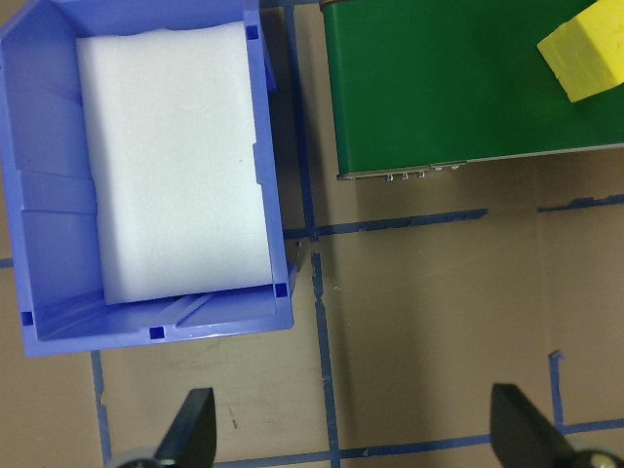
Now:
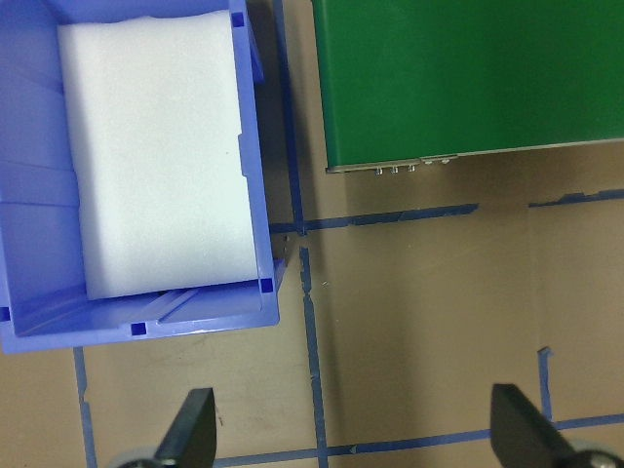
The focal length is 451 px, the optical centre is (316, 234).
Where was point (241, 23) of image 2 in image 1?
[255, 36]
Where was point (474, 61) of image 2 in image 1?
[483, 70]
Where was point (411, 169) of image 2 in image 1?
[422, 175]
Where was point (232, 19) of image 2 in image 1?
[247, 32]
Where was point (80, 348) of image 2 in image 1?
[97, 352]
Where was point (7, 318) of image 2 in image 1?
[30, 322]
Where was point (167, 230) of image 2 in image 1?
[182, 236]
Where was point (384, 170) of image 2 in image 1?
[395, 176]
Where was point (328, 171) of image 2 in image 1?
[339, 177]
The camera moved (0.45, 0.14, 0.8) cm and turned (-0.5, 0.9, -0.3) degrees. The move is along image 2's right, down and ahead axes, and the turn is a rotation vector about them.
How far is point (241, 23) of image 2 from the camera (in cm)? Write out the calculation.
Same point in image 1: (255, 36)
Lens distortion: small
Corrected for the turn = (255, 36) rotated by (0.5, -0.9, 0.3) degrees = (249, 30)
Parallax in x = 249 - 241 = 8 px, too small to triangulate
Estimated depth ≈ 32.4 cm
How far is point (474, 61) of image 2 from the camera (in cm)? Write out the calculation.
Same point in image 1: (483, 70)
Lens distortion: small
Corrected for the turn = (483, 70) rotated by (0.5, -0.9, 0.3) degrees = (476, 67)
Parallax in y = 67 - 61 = 6 px, too small to triangulate
Estimated depth ≈ 38.5 cm
